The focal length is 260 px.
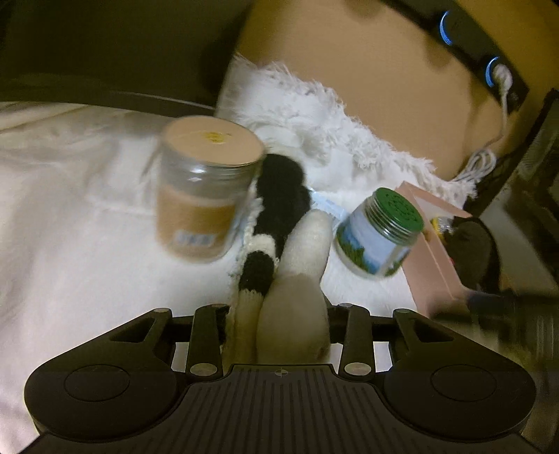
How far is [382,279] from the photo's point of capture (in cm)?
28.4

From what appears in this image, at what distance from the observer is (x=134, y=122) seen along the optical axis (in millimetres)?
239

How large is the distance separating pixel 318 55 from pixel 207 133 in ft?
0.775

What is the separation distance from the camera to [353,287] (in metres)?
0.260

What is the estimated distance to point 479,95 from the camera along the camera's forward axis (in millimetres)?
330

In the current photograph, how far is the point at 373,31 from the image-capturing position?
0.892 feet

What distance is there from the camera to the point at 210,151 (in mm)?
157

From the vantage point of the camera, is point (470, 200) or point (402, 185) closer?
point (402, 185)

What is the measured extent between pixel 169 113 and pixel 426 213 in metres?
0.404

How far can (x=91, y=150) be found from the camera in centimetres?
21.5

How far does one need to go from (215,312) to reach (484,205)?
0.557m

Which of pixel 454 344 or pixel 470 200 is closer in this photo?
pixel 454 344

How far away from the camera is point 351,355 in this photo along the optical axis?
2.63 inches

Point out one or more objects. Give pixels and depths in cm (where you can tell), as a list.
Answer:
- black-and-white knitted sock [276, 210]
- power strip [489, 63]
- cream sock [307, 251]
- green-lidded jar [381, 234]: 23.7 cm
- cream sheet [70, 210]: 17.6 cm
- tan lid [213, 142]: 16.5 cm

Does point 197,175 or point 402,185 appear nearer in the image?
point 197,175

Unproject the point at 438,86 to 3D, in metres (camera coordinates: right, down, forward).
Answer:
(0.266, -0.240, 0.328)

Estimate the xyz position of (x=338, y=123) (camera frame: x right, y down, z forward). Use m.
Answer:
(0.080, -0.144, 0.330)

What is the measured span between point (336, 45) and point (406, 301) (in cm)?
34.5
